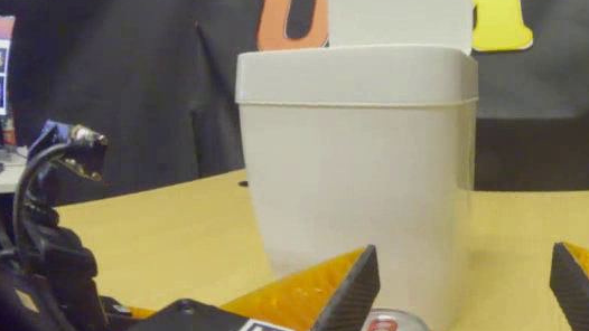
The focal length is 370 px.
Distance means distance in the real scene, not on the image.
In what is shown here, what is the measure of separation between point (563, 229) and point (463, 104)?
38.8 centimetres

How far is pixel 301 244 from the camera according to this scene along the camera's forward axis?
1.007 ft

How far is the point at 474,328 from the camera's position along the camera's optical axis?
0.983 feet

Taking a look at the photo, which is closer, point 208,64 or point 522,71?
point 522,71

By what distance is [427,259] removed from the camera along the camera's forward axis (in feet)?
0.87

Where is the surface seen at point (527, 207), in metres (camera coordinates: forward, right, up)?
(0.563, 0.421, -0.108)

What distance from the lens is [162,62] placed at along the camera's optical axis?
3.727 ft

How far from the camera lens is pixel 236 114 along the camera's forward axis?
3.759ft

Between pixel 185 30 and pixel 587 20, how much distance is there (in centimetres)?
122.5

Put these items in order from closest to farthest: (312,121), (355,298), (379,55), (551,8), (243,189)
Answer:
(355,298) < (379,55) < (312,121) < (551,8) < (243,189)

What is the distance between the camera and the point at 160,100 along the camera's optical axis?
3.800 feet

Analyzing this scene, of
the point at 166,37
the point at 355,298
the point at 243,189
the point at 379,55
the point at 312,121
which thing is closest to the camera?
the point at 355,298

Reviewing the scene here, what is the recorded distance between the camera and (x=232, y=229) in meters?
0.64

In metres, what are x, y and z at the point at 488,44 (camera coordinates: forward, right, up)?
(0.639, 0.408, 0.297)

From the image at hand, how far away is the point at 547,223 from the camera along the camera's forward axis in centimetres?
47.9

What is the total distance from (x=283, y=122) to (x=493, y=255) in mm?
365

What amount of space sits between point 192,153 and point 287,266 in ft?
3.30

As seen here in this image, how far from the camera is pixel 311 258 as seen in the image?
307 mm

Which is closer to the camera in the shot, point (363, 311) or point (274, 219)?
point (363, 311)

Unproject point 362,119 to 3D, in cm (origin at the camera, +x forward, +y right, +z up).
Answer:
(24.4, 4.8, 3.7)

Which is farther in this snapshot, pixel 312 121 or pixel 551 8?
pixel 551 8

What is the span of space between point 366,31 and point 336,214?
0.929 ft

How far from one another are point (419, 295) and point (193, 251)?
1.277 ft
